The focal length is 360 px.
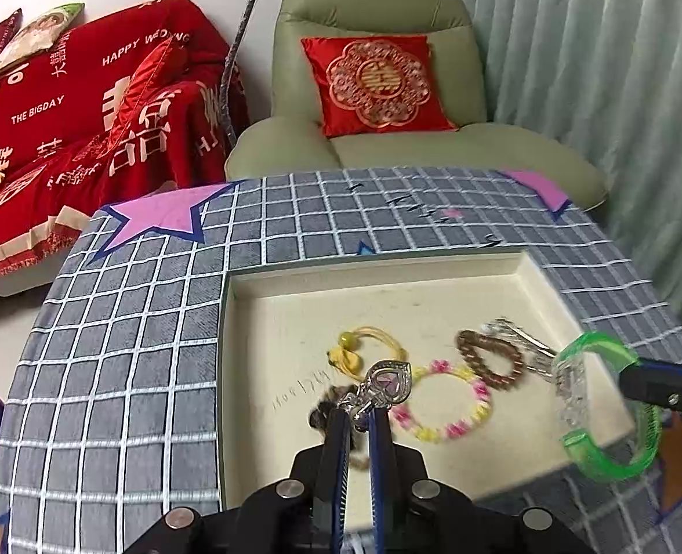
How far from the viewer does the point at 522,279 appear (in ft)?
1.12

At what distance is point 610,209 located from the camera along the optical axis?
2.640 feet

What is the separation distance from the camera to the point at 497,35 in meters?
1.10

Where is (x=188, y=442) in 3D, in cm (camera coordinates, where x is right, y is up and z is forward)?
(-10.8, -11.1, 21.4)

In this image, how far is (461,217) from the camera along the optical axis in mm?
437

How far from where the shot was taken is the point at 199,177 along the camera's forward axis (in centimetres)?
83.9

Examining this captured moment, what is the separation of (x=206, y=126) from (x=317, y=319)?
0.74 metres

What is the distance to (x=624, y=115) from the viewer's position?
2.233ft

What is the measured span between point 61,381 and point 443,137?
1045 mm

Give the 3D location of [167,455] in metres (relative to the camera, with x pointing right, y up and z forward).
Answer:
(-0.123, -0.118, 0.205)

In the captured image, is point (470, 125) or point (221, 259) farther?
point (470, 125)

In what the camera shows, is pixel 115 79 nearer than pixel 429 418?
No

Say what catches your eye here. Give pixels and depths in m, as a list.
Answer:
- heart pendant (390, 381): 0.135 m

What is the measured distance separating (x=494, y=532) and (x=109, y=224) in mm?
538

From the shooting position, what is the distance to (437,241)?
39.5cm

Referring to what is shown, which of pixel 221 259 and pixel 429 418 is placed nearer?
pixel 429 418

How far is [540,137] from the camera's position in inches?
36.77

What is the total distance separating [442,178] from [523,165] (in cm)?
49.0
